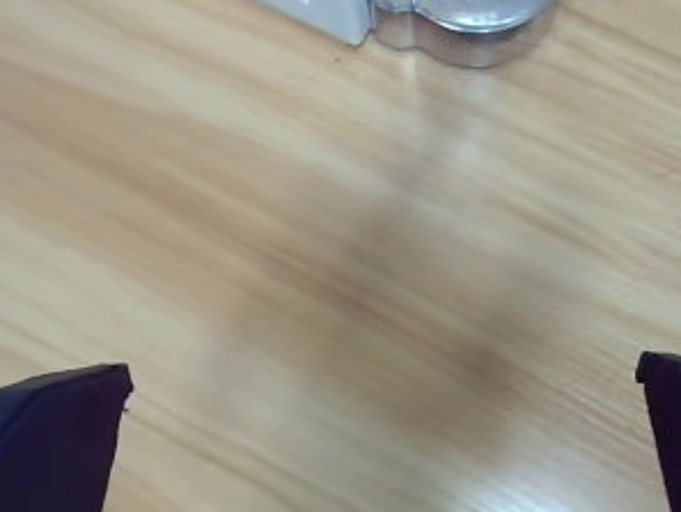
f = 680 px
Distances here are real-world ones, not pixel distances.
est. distance the spot at pixel <645, 1> to the spot at pixel <163, 451>:
269 mm.
which farther the spot at pixel <652, 242> vs the spot at pixel <276, 83>:
The spot at pixel <276, 83>.
measured depth of the spot at pixel <163, 451>:
278 mm.
the spot at pixel <276, 83> to the spot at pixel <652, 242> straight line:
169 mm.
the spot at pixel <182, 281> depth from viewpoint:
296 mm.
the spot at pixel <455, 132> to the spot at pixel <239, 40> dist:
101 mm.
the spot at pixel <645, 1> camera depth:
297 mm.
distance camera to the spot at pixel <239, 40>:
320 mm.
